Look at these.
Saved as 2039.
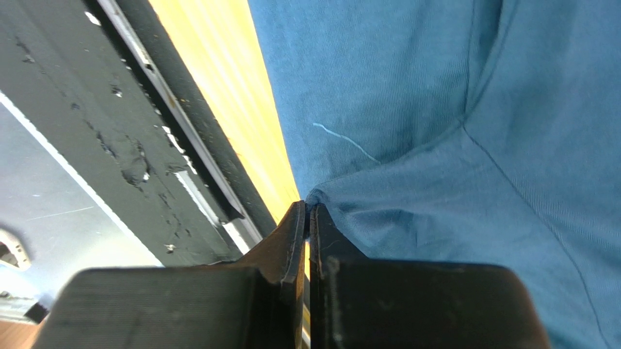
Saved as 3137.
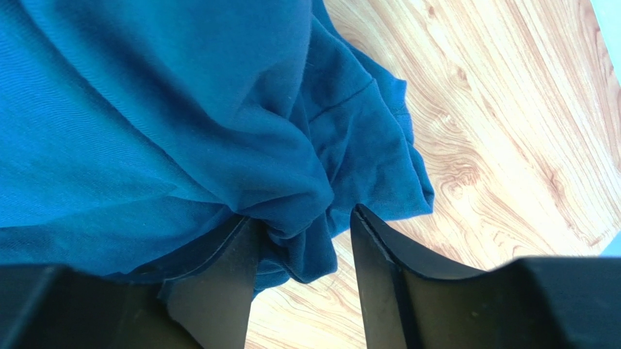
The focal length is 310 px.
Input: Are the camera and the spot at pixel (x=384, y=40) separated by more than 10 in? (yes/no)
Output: no
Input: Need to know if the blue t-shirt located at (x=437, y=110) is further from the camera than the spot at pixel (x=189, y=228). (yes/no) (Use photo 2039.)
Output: no
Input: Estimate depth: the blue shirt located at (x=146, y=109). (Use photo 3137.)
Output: 3.5 in
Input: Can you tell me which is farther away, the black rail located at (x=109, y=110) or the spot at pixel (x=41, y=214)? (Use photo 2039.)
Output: the spot at pixel (x=41, y=214)
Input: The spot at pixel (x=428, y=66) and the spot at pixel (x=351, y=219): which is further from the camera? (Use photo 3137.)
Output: the spot at pixel (x=428, y=66)
